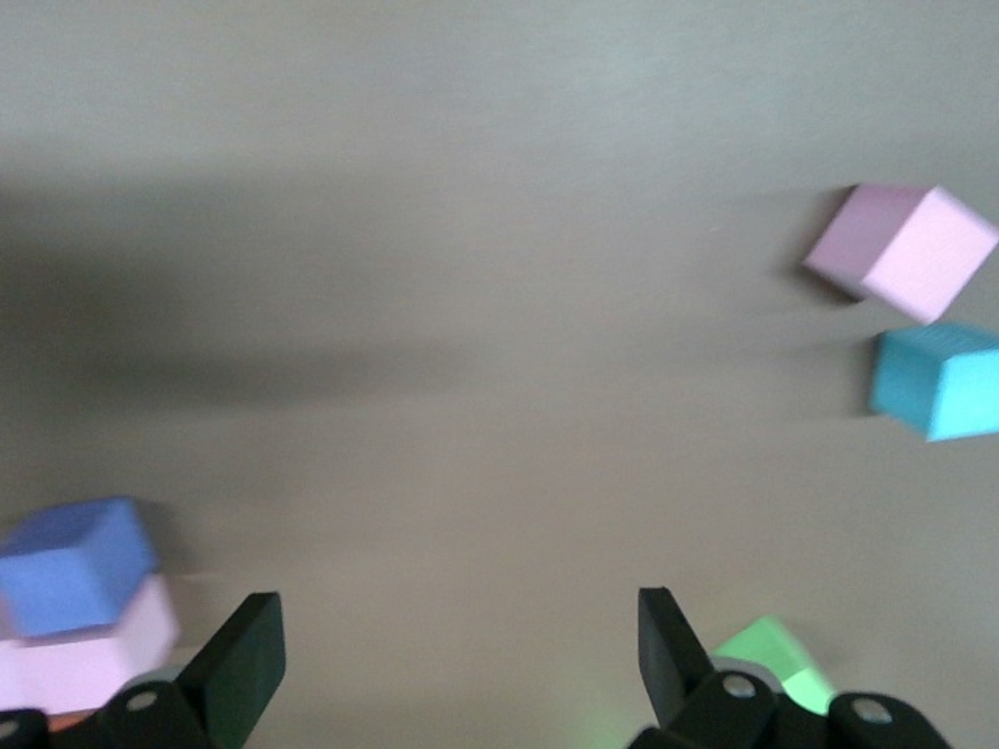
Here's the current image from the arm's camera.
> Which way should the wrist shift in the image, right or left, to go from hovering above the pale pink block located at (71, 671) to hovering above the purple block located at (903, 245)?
right
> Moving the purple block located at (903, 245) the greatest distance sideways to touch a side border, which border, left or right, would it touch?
left
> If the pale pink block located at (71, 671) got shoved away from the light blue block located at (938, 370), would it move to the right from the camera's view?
no
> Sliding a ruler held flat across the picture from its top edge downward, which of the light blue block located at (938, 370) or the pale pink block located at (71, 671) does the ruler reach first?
the light blue block
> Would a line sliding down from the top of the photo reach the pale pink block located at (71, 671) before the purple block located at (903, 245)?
no
